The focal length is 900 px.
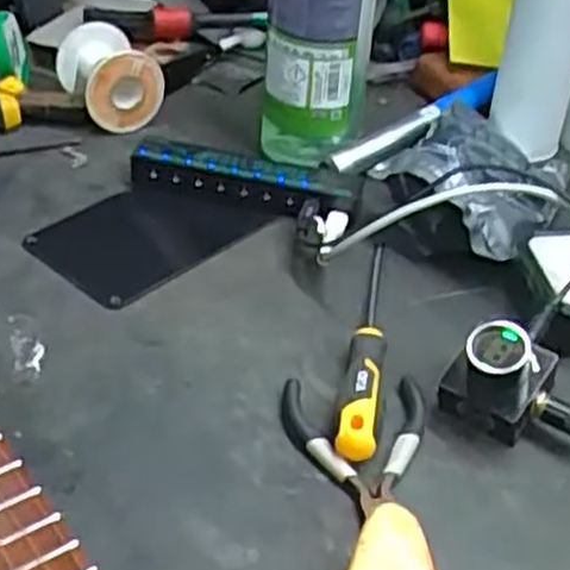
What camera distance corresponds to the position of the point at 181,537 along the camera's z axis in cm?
35.9

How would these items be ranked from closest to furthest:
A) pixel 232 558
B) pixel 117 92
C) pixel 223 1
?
pixel 232 558, pixel 117 92, pixel 223 1

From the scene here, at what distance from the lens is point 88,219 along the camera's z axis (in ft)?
1.74

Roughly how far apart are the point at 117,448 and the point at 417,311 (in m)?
0.18

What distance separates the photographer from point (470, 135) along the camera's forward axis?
1.820ft

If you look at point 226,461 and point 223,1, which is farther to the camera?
point 223,1

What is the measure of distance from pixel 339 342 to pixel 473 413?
81 millimetres

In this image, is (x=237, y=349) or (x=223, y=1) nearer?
(x=237, y=349)

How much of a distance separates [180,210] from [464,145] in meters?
0.17

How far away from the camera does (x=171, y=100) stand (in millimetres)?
657

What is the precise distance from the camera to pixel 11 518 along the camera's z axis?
0.997 ft

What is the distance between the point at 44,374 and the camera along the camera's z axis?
1.417 feet

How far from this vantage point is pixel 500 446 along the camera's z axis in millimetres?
406

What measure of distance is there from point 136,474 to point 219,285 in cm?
14.0

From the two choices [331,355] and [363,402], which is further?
[331,355]

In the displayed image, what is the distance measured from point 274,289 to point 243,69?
251 millimetres

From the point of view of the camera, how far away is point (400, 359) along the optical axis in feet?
1.45

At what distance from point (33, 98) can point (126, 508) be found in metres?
0.35

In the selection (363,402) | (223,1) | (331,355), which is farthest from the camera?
(223,1)

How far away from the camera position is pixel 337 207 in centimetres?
53.1

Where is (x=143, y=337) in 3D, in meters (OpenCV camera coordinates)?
(-0.072, 0.027, 0.456)

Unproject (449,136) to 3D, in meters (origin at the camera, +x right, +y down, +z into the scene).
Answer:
(0.098, -0.088, 0.544)

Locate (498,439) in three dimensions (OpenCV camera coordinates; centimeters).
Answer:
(9.7, 7.1, 40.8)
